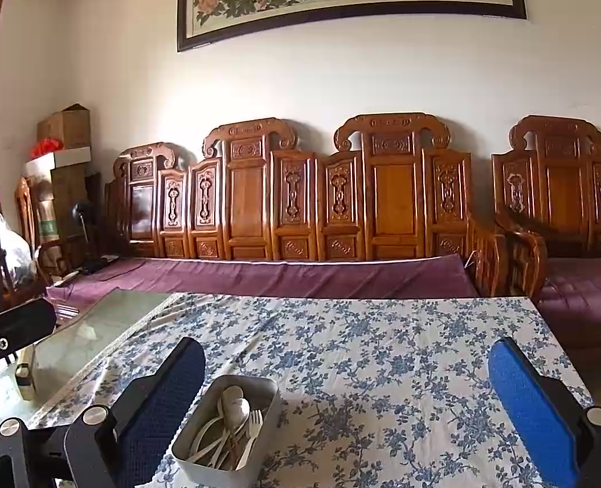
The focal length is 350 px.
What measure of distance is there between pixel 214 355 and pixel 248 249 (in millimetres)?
1004

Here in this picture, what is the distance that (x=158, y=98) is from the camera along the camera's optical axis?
181.2cm

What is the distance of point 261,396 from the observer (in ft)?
1.91

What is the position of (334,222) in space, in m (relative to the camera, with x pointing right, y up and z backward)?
(0.152, 0.096, -1.588)

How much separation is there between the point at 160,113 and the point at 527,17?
2.01 m

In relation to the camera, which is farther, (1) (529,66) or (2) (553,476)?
(1) (529,66)

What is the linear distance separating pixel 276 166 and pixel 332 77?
0.50 meters

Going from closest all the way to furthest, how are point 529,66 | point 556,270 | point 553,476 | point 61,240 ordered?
point 553,476 < point 556,270 < point 529,66 < point 61,240

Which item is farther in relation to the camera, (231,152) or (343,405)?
(231,152)

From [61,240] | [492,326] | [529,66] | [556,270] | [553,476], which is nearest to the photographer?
[553,476]

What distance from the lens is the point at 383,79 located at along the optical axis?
145.6 cm

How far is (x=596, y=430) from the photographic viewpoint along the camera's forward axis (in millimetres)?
52

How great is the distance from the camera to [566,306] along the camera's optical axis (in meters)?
0.84

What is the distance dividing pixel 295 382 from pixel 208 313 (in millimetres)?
403

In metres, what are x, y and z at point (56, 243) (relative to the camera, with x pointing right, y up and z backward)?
(-1.399, 0.004, -1.642)

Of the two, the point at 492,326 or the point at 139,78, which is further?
the point at 139,78

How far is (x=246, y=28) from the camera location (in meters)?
1.54

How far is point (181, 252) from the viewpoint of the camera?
185.1 cm

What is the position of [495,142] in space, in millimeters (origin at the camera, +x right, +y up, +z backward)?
(874, 472, -1372)

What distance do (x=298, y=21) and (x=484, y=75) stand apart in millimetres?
923

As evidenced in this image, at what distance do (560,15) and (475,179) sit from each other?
3.277ft

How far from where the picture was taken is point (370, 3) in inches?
52.85

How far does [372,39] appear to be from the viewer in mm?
1412
